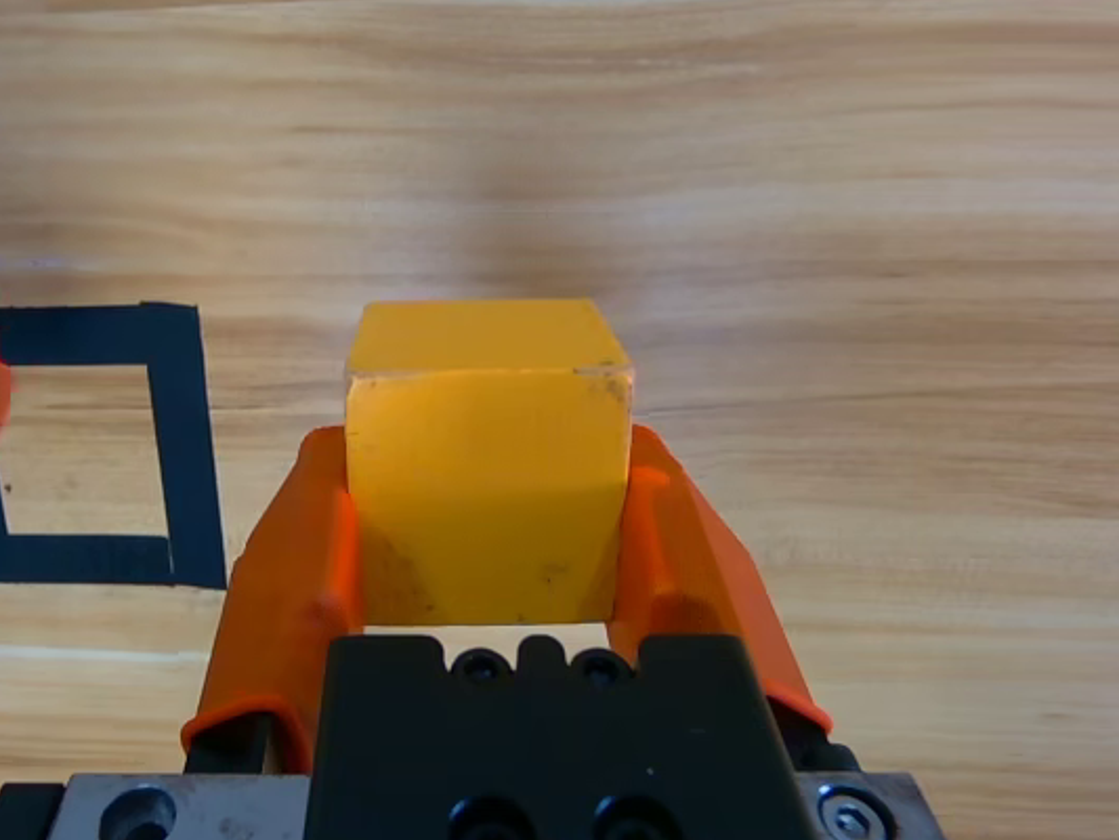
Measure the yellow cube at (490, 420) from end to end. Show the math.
Real size ≈ 5.4 cm
Opposite edges: (490, 301), (490, 622)
Size in pixels = 622 − 301 = 321 px
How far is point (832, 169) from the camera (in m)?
0.23
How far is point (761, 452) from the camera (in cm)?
25.8
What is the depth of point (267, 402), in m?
0.27
